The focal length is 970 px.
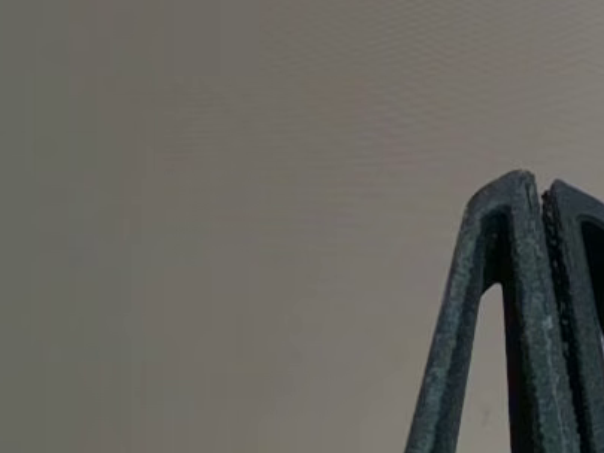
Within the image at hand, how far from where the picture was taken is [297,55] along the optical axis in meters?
0.540

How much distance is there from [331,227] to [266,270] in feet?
0.193

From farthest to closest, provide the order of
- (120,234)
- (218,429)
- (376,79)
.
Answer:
(218,429)
(120,234)
(376,79)

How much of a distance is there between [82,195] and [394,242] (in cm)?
19.2

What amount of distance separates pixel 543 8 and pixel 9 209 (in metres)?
0.350

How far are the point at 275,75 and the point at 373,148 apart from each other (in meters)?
0.071

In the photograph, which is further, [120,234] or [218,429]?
[218,429]

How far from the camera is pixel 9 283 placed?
0.681 m

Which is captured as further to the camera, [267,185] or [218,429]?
[218,429]

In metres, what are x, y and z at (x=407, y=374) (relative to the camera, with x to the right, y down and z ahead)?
(0.076, 0.105, 0.681)

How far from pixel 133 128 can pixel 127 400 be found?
0.242 metres

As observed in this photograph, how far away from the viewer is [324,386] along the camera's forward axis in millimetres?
705

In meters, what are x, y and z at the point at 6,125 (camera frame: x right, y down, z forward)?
(-0.167, -0.058, 0.598)

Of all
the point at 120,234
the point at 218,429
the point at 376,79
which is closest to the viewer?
the point at 376,79

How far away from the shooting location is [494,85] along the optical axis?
53.2cm

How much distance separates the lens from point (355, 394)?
2.316 feet

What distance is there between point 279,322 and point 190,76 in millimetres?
192

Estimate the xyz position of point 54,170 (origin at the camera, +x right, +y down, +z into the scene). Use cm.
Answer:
(-14.5, -3.3, 61.4)

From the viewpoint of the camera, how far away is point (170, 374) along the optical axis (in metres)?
0.718

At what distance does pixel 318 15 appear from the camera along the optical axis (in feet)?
1.713

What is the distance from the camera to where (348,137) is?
1.866ft

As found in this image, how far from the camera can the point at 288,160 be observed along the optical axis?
58.4 centimetres
